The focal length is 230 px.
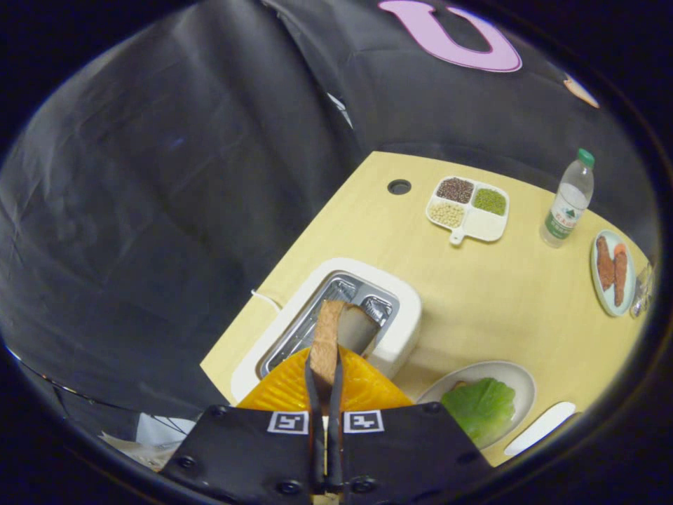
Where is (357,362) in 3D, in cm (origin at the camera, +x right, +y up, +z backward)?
(1.2, -7.0, -11.4)

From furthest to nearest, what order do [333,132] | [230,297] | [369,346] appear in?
[230,297] > [333,132] > [369,346]

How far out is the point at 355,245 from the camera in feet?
1.512

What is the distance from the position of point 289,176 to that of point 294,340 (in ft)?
1.865

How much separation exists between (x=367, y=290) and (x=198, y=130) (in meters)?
0.563

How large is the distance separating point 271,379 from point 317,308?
0.127m

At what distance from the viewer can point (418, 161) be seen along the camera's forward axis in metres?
0.549

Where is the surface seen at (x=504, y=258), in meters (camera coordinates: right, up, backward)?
(0.294, -0.008, -0.324)

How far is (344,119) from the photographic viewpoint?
582 millimetres

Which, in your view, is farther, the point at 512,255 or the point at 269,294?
the point at 269,294

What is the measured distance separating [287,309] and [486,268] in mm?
323

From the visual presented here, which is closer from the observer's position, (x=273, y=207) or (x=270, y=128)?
(x=270, y=128)

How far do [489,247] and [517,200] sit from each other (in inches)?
6.68

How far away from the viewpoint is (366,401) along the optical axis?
0.253ft

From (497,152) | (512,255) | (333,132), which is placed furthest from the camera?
(333,132)

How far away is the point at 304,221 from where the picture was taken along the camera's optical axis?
750 millimetres

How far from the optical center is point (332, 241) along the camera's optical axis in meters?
0.489

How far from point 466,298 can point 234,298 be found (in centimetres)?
68.8

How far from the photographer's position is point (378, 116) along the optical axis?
21.44 inches

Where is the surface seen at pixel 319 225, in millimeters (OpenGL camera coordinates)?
(-40, 73, -534)

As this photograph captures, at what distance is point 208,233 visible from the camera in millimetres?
567

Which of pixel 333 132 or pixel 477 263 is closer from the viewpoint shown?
pixel 477 263

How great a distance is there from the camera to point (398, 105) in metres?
0.477
